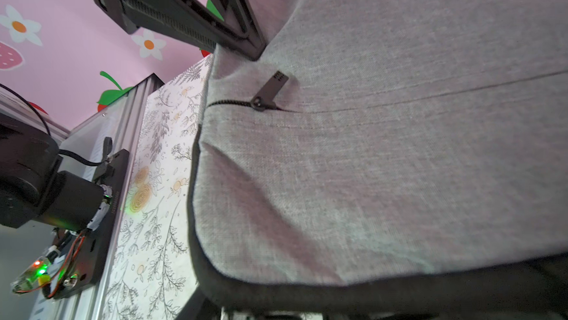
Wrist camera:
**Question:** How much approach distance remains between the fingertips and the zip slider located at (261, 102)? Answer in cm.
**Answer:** I'd say 5.5 cm.

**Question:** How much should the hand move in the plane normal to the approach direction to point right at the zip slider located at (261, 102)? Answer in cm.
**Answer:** Go 0.5 cm left and 6.1 cm up.

